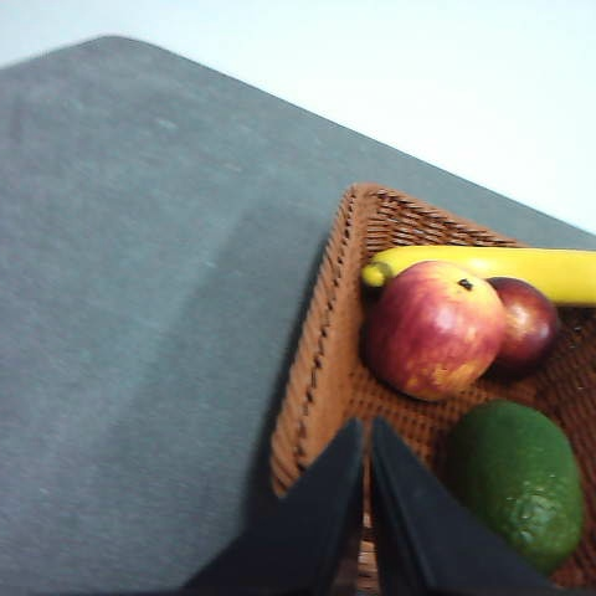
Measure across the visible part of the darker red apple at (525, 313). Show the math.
Actual size ≈ 5.0 cm
Edge pixels: (524, 283), (528, 366)
Size in the image = √((528 - 524)² + (366 - 283)²) = 83 px
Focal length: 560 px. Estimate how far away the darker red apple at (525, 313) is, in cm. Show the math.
Distance from the camera = focal length · actual size / size in the image = 560 · 5.0 / 83 = 33.7 cm
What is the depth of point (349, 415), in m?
0.282
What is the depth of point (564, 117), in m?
0.670
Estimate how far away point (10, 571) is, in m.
0.177
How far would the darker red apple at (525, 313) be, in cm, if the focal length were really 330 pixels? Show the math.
Distance from the camera = focal length · actual size / size in the image = 330 · 5.0 / 83 = 19.9 cm
